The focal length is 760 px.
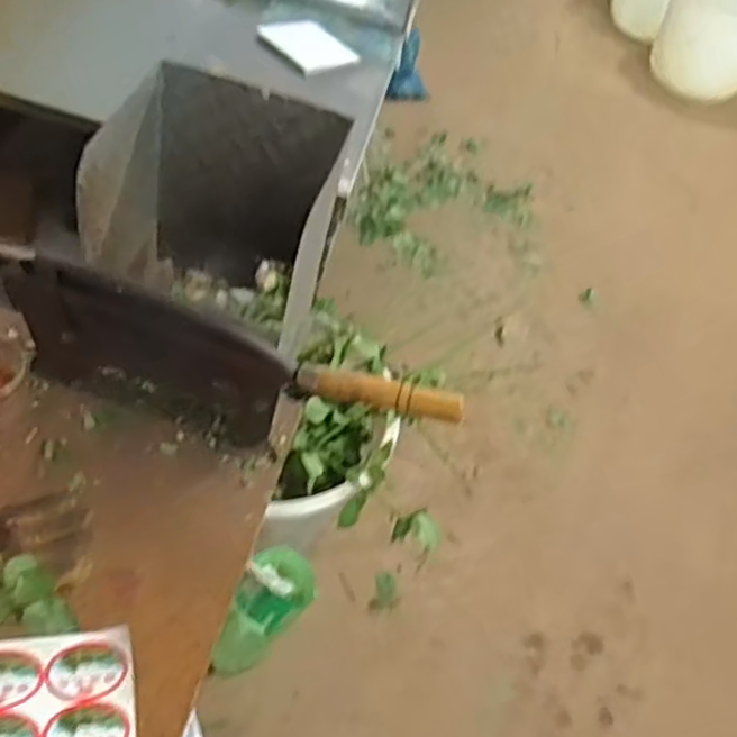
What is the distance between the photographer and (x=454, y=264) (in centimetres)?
234.4

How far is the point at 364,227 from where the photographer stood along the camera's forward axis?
2376 mm

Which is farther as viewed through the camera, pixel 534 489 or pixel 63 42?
pixel 534 489

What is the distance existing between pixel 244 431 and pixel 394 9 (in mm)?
1212

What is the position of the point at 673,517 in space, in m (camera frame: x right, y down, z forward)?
(0.698, 0.344, 1.808)

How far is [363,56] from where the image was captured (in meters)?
1.548

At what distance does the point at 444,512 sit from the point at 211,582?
1078 millimetres

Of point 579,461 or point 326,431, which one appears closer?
point 326,431

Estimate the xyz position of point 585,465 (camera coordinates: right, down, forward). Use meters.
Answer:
(0.523, 0.237, 1.891)

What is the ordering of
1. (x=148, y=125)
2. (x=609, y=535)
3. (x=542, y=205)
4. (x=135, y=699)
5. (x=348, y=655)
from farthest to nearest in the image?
1. (x=542, y=205)
2. (x=609, y=535)
3. (x=348, y=655)
4. (x=148, y=125)
5. (x=135, y=699)

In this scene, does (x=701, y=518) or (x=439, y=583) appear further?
(x=701, y=518)

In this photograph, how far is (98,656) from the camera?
0.672 metres

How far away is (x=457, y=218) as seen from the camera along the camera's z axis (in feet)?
8.234

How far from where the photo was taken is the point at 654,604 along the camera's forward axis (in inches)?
65.83

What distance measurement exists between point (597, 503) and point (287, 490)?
0.851 m

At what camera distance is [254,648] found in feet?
3.835

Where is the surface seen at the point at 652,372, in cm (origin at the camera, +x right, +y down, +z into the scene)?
(85.8, 1.3, 239.5)

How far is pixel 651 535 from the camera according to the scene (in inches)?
69.62

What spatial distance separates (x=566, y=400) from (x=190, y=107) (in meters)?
1.368

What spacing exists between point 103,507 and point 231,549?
0.465 feet

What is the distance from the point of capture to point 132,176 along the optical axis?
0.931 metres

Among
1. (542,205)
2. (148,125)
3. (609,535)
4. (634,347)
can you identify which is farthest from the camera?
(542,205)

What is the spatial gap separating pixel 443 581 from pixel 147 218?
970mm
